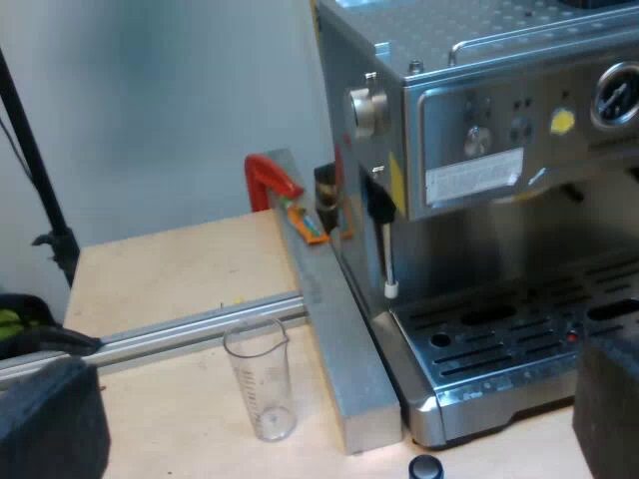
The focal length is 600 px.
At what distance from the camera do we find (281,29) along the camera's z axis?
1269mm

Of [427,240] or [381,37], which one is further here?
[427,240]

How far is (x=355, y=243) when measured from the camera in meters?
0.62

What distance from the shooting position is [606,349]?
0.361ft

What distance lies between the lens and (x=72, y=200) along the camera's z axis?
1.39 metres

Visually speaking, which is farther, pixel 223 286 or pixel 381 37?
pixel 223 286

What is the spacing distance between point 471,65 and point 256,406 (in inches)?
13.07

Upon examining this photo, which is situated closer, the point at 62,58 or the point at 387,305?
the point at 387,305

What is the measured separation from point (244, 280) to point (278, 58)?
69.6cm

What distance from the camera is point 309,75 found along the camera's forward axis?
1.33 meters

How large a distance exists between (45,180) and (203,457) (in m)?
0.66

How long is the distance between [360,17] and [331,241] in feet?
0.97

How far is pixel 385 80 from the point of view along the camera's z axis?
403 millimetres

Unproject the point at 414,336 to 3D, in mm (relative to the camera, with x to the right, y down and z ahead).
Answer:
(82, 78, 570)

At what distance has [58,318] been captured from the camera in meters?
1.52

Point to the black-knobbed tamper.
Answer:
[424,467]

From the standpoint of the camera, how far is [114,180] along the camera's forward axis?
138.0 cm

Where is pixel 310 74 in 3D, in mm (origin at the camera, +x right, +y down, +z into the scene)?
(-39, -395, 1331)
